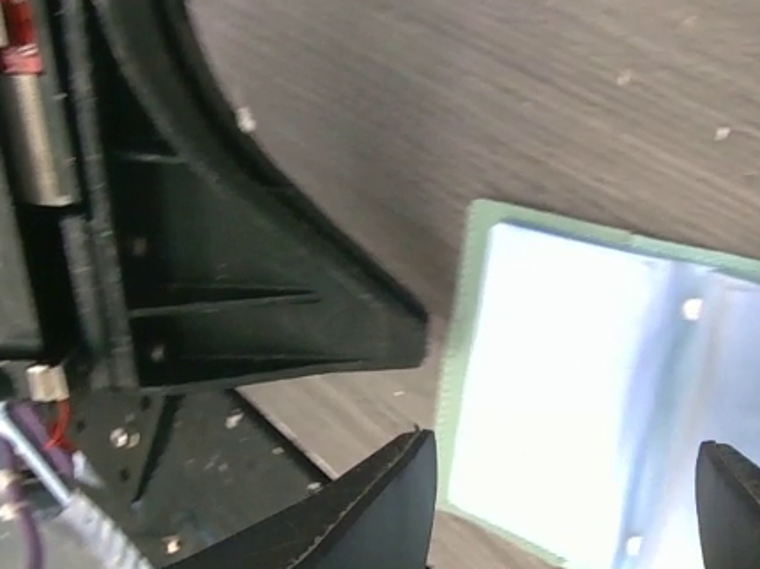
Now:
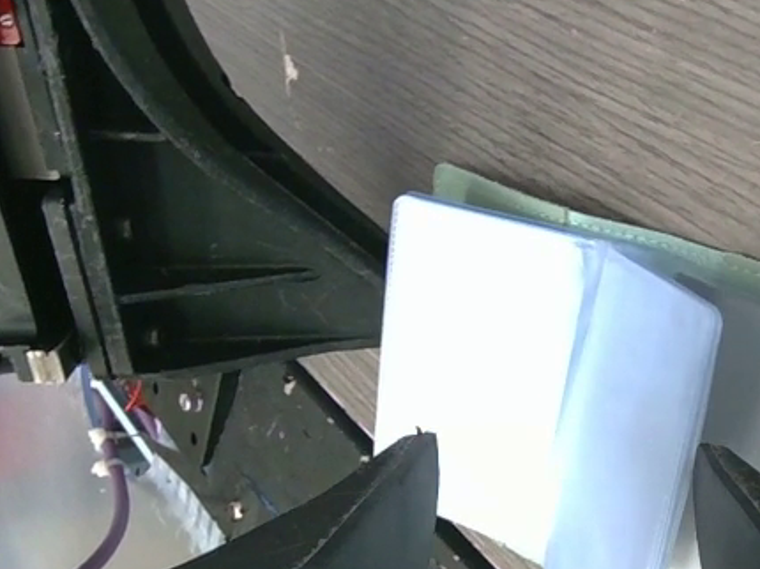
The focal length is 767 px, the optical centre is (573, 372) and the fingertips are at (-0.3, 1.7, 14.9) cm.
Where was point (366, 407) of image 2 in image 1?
[318, 437]
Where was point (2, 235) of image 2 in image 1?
[16, 251]
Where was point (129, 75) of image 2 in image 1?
[155, 100]
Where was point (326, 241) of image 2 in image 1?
[331, 265]
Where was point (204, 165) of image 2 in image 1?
[217, 187]
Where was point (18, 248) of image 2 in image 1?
[30, 264]
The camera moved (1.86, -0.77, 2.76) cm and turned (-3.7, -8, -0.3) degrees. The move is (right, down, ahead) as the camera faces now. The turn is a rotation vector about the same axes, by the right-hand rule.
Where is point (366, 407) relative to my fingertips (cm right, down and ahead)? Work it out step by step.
Match in image 1: (318, 437)
Lens distortion: small
Without the rotation = (318, 437) rotated by (3.7, 8, 0.3) degrees = (433, 385)
Shift in x = 433 − 366 = 67 px
Pixels from centre = 433 − 573 = -140 px
Depth = (focal length × move right − pixels from centre × move ahead) / shift = (767 × 1.86 − (-140) × 2.76) / 67 = (1426.62 − (-386.4)) / 67 = 1813.02 / 67 = 27.1 cm
Right of the camera = (x − centre x) × depth / focal length = (366 − 573) × 27.1 / 767 = -7.3 cm
Down from the camera = (y − centre y) × depth / focal length = (407 − 372) × 27.1 / 767 = 1.2 cm
From the fingertips = (right, down, depth) − fingertips = (-7.3, 1.2, 27.1) − (-0.3, 1.7, 14.9) = (-7.0, -0.5, 12.2) cm
Between the fingers? no
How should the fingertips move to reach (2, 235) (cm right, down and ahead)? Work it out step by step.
Match in image 1: (16, 251)
Lens distortion: small
Without the rotation = (16, 251) rotated by (3.7, 8, 0.3) degrees = (161, 210)
Shift in x = 161 − 2 = 159 px
Pixels from centre = 161 − 573 = -412 px
Depth = (focal length × move right − pixels from centre × move ahead) / shift = (767 × 1.86 − (-412) × 2.76) / 159 = (1426.62 − (-1137.12)) / 159 = 2563.74 / 159 = 16.1 cm
Right of the camera = (x − centre x) × depth / focal length = (2 − 573) × 16.1 / 767 = -12.0 cm
Down from the camera = (y − centre y) × depth / focal length = (235 − 372) × 16.1 / 767 = -2.9 cm
From the fingertips = (right, down, depth) − fingertips = (-12.0, -2.9, 16.1) − (-0.3, 1.7, 14.9) = (-11.7, -4.6, 1.2) cm
Between the fingers? no
